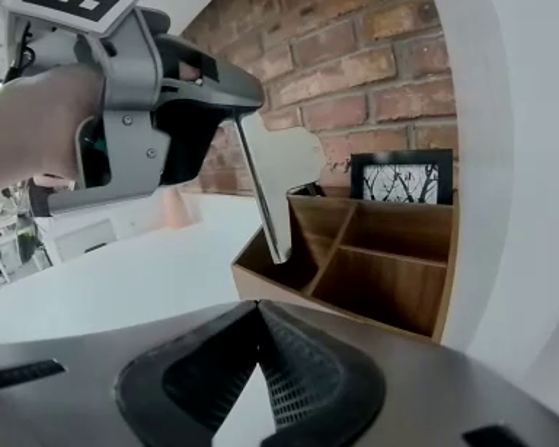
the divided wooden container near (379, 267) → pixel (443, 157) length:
12.9 centimetres
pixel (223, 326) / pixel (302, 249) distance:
22.1 centimetres
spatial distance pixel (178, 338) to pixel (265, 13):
50.6 centimetres
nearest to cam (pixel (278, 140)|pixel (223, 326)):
pixel (223, 326)
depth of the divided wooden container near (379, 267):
17.9 centimetres
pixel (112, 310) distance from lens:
28.5 centimetres
